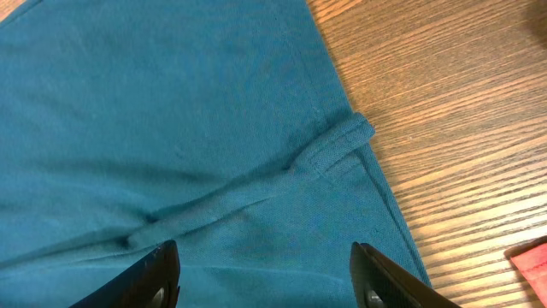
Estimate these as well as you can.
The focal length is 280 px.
In this picture, how far from the camera is point (174, 42)?
Point (174, 42) has a depth from the camera of 0.212 m.
In this picture, how far from the camera is point (161, 74)?
The camera is separated from point (161, 74) by 0.216 m.
Out of point (227, 192) and point (409, 56), which one is the farther away?
Out of point (227, 192) and point (409, 56), the one further from the camera is point (227, 192).
Is point (129, 158) or point (303, 155) the nearer one?
Point (129, 158) and point (303, 155) differ in depth, and the closer of them is point (303, 155).
How far is point (161, 74) to point (303, 155)?
The segment joining point (161, 74) and point (303, 155) has a length of 0.127 m.
How far is point (515, 281) from me, looking through this camera?
Point (515, 281) lies at roughly 0.173 m from the camera.
How far would I have to move to get from point (227, 192) to point (409, 56) in a straight line?
Taking depth into account, point (227, 192) and point (409, 56) are 0.156 m apart.
